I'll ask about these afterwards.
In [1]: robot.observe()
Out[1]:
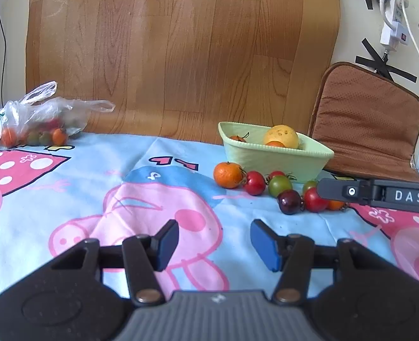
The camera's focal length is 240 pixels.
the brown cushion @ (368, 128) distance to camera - 48.5 centimetres.
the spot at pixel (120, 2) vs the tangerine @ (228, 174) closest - The tangerine @ (228, 174).
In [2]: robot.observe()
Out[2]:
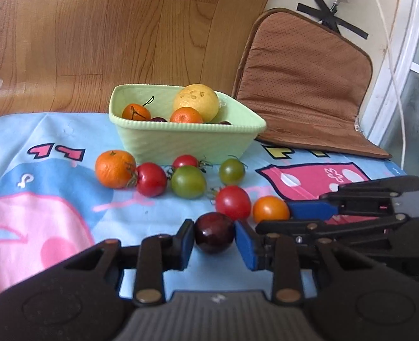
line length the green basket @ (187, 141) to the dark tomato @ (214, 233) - 10.9 centimetres.
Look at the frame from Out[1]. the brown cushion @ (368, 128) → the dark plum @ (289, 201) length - 41.3 centimetres.
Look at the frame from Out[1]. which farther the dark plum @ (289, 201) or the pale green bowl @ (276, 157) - The pale green bowl.
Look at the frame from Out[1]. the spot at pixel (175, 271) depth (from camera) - 16.6 centimetres.
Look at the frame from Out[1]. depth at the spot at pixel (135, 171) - 31.0 centimetres.
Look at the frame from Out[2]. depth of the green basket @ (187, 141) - 22.5 centimetres.
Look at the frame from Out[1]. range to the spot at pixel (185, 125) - 51.0 centimetres.
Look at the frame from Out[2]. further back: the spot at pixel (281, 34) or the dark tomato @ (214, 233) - The spot at pixel (281, 34).
